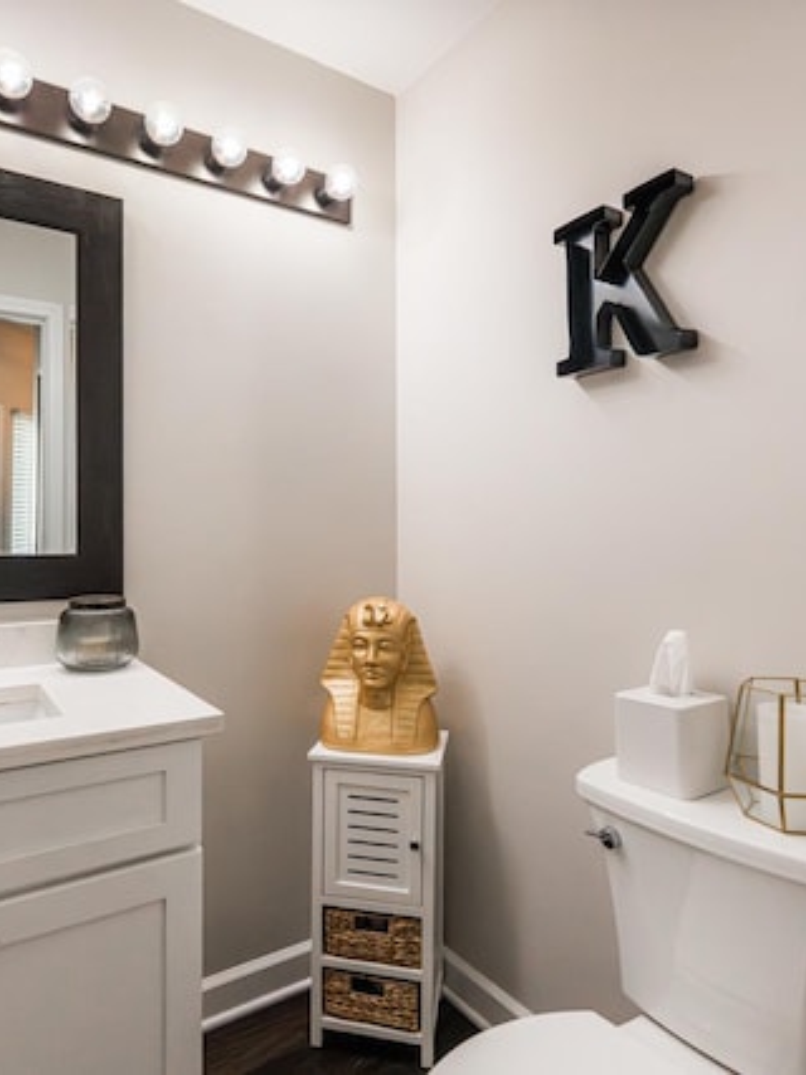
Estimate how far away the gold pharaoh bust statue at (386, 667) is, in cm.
164.1
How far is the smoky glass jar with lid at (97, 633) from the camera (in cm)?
144.6
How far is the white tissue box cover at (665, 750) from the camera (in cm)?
110.9
